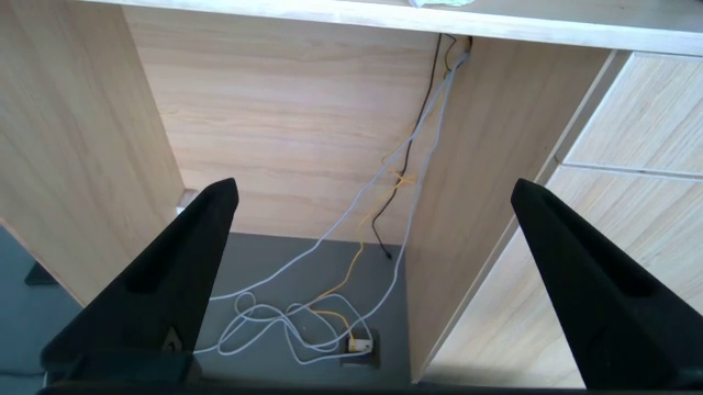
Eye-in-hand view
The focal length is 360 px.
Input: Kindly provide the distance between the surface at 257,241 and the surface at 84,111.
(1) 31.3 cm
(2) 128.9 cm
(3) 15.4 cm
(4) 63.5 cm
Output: 4
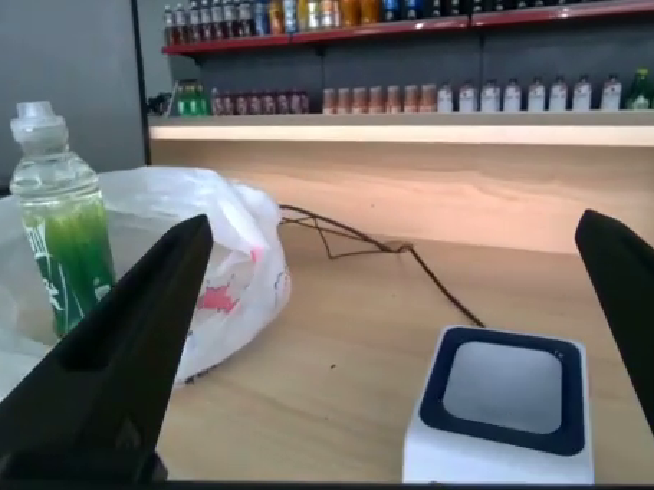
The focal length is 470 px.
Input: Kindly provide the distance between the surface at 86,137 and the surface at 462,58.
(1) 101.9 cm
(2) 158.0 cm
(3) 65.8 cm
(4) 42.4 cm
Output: 2
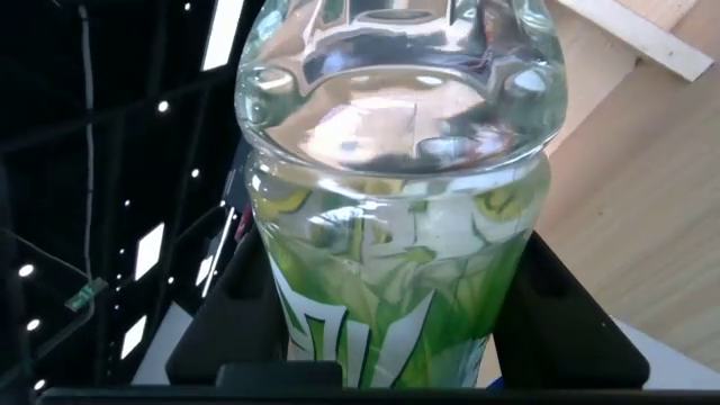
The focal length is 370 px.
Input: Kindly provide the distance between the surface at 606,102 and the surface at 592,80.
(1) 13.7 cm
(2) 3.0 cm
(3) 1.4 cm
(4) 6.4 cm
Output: 2
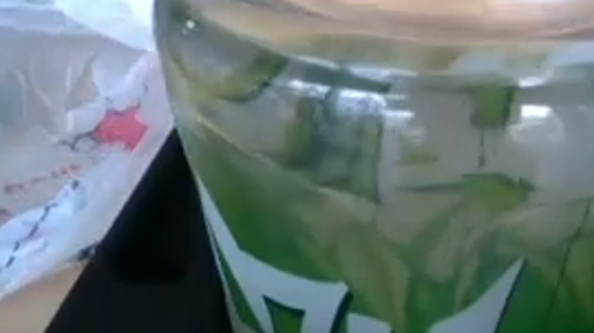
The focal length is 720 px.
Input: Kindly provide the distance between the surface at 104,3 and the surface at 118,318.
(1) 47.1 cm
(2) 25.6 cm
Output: 1
